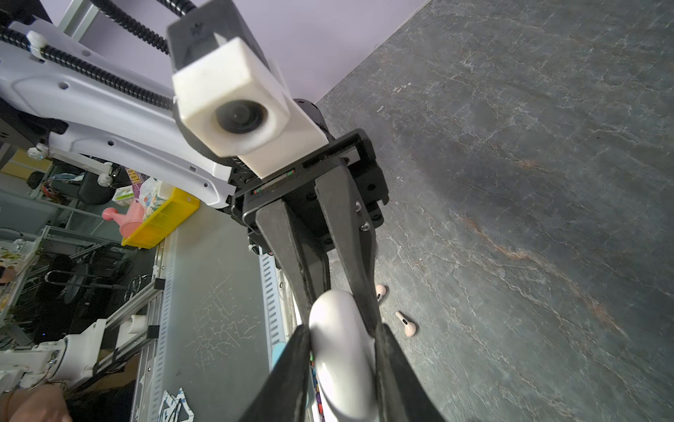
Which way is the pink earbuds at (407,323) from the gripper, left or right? Right
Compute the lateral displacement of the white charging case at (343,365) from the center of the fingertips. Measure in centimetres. Right 0.1 cm
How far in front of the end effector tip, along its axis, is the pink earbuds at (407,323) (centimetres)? About 14.6 cm
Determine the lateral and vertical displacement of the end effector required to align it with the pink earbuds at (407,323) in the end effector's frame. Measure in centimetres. Right 8.6 cm, down 17.4 cm
